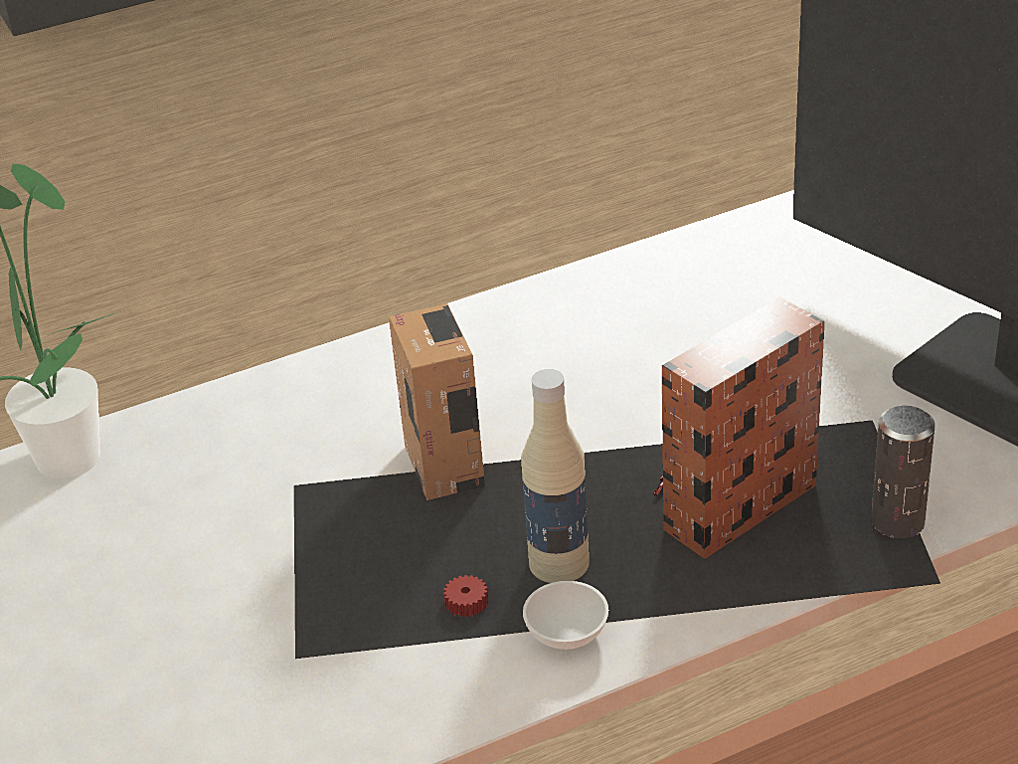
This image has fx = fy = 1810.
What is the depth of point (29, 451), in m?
1.94
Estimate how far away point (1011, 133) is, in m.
1.82
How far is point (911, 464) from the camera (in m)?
1.74
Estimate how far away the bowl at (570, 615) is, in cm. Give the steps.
Physical size ≈ 8.0 cm
Edge pixels: (523, 615), (607, 615)
Size in the image = 607 - 523 = 84 px
Depth = focal length * physical size / size in the image = 1810 * 8.0 / 84 = 172.4 cm
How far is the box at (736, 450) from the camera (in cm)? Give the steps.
Physical size ≈ 22.8 cm
Edge pixels: (732, 540), (744, 317)
Size in the image = sqrt((744 - 732)^2 + (540 - 317)^2) = 223 px
Depth = focal length * physical size / size in the image = 1810 * 22.8 / 223 = 185.1 cm
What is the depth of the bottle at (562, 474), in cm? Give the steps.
Physical size ≈ 5.9 cm
Edge pixels: (522, 477), (584, 473)
Size in the image = sqrt((584 - 522)^2 + (477 - 473)^2) = 62 px
Depth = focal length * physical size / size in the image = 1810 * 5.9 / 62 = 172.2 cm
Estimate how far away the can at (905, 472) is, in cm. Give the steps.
Physical size ≈ 5.2 cm
Edge pixels: (875, 469), (930, 475)
Size in the image = sqrt((930 - 875)^2 + (475 - 469)^2) = 55 px
Depth = focal length * physical size / size in the image = 1810 * 5.2 / 55 = 171.1 cm
